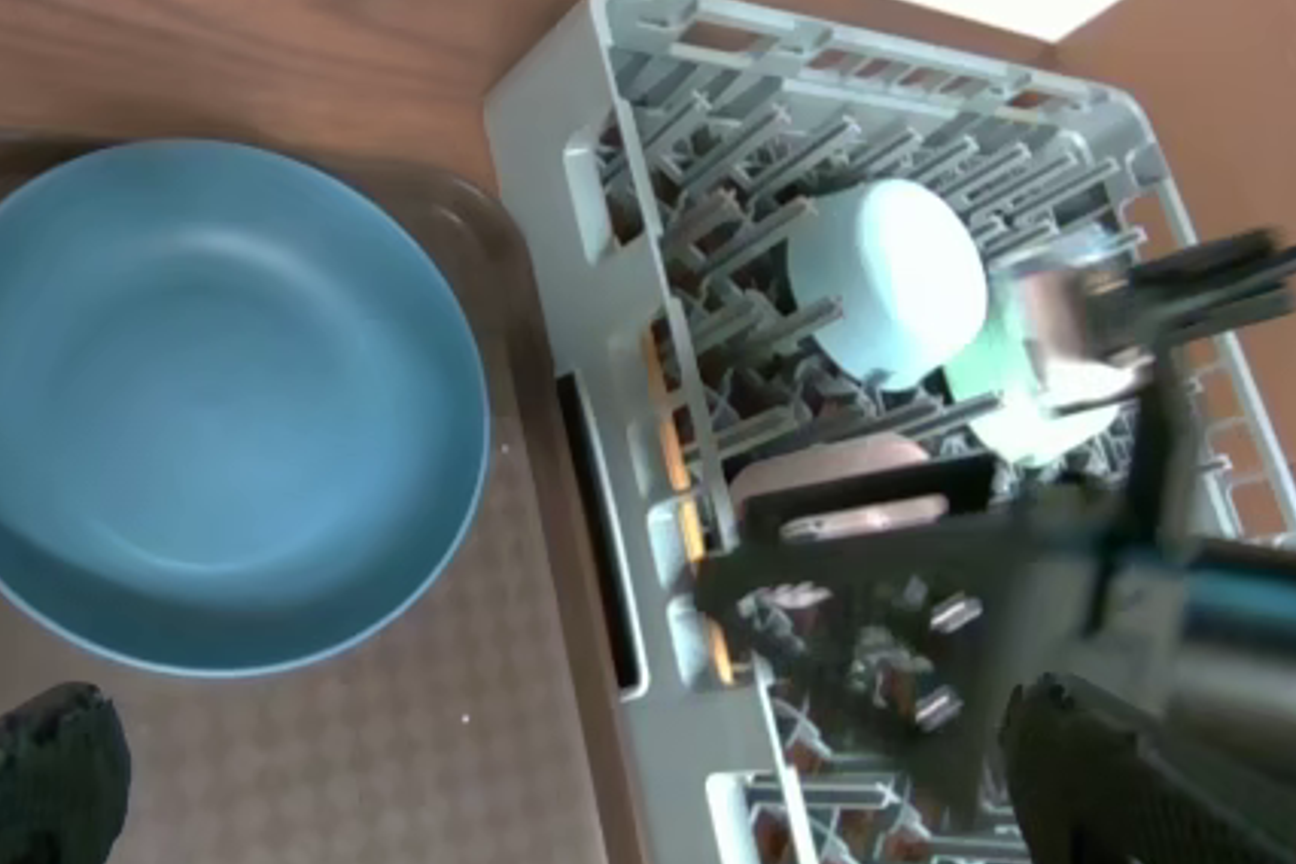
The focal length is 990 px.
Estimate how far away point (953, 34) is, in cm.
80.8
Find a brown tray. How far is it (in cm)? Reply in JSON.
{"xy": [390, 786], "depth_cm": 38.9}
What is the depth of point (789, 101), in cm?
57.1
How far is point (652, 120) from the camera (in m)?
0.548
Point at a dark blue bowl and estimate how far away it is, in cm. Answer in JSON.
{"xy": [196, 393], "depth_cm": 39.6}
